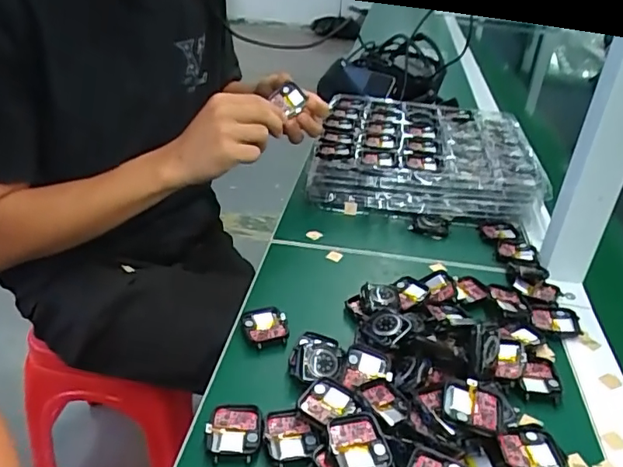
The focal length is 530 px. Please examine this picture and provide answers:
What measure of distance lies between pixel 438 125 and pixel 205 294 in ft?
1.35

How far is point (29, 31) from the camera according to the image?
0.54m

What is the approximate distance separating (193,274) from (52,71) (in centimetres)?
30.4

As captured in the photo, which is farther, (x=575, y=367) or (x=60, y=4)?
(x=60, y=4)

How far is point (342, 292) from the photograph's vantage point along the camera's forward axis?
0.58 meters

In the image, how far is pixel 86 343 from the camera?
0.72 m

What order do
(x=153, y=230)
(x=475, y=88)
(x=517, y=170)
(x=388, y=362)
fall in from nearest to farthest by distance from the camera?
1. (x=388, y=362)
2. (x=517, y=170)
3. (x=153, y=230)
4. (x=475, y=88)

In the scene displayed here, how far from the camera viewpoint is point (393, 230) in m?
0.67

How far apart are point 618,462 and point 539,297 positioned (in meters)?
0.18

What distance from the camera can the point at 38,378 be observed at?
2.865 ft

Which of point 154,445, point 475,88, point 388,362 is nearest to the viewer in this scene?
point 388,362

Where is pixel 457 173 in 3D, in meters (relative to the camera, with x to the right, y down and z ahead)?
(0.181, -0.075, 0.659)

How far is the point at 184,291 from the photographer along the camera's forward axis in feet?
2.33

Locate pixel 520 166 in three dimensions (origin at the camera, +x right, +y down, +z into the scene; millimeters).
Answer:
(266, -86, 677)

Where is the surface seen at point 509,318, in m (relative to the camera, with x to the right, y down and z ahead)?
(0.184, 0.079, 0.492)

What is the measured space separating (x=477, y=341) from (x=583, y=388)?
109mm

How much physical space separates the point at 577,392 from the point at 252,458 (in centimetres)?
26.4

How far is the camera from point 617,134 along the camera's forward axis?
0.48 metres

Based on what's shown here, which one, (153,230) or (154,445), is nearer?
(153,230)

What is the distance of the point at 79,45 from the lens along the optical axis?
571 millimetres

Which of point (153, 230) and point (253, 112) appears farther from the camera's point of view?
point (153, 230)

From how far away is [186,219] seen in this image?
2.805 feet

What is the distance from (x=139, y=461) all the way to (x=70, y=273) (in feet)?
2.42
